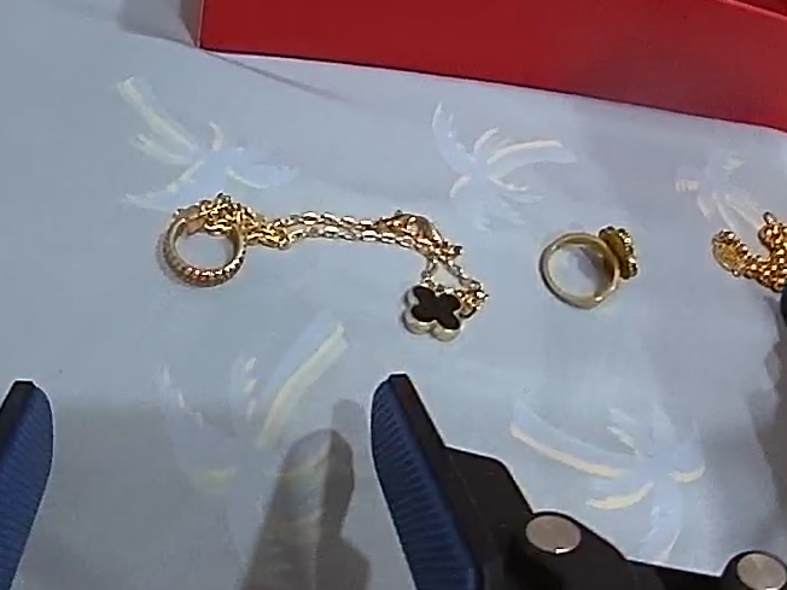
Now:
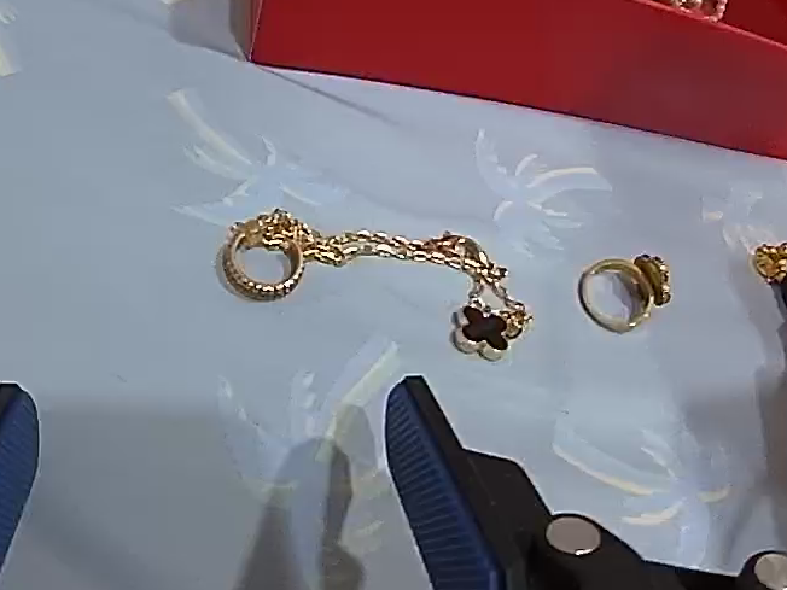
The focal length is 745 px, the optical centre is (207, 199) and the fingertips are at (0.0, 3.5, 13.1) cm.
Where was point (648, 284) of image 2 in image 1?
[613, 257]
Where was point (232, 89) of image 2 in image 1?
[181, 77]
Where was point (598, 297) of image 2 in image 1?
[560, 272]
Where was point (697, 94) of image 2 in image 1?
[670, 63]
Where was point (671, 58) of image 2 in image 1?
[643, 27]
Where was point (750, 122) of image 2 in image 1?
[726, 89]
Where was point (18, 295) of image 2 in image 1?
out of view
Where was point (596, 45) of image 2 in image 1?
[564, 16]
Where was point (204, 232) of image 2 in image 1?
[145, 219]
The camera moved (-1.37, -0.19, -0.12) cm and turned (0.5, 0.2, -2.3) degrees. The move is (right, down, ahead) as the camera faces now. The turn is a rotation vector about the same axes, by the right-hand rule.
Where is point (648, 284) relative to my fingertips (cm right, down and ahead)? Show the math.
Same point in image 1: (613, 257)
Lens distortion: too large to triangulate
Depth by eye ≈ 17.0 cm
Right of the camera ≈ 11.6 cm
Down from the camera ≈ 2.2 cm
Offset = (right, down, depth) - fingertips = (11.6, 2.2, 17.0) - (0.0, 3.5, 13.1) = (11.6, -1.3, 3.9) cm
Between the fingers? no
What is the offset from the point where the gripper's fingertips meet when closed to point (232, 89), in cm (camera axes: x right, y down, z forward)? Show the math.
Same point in image 1: (181, 77)
Lens distortion: small
Corrected for the turn = (181, 77) rotated by (-0.5, -0.2, 2.3) degrees = (183, 83)
Disparity in x = 183 - 232 = -49 px
Pixels from centre = 183 - 207 = -24 px
Depth = (focal length · move right - pixels from centre · move ahead) / disparity = (745 · (-1.37) - (-24) · (-0.12)) / (-49) = (-1020.65 - 2.88) / (-49) = -1023.53 / (-49) = 20.9 cm
Right of the camera = (x - centre x) · depth / focal length = (232 - 207) · 20.9 / 745 = 0.7 cm
Down from the camera = (y - centre y) · depth / focal length = (89 - 199) · 20.9 / 745 = -3.1 cm
Offset = (right, down, depth) - fingertips = (0.7, -3.1, 20.9) - (0.0, 3.5, 13.1) = (0.7, -6.6, 7.8) cm
Between the fingers? no
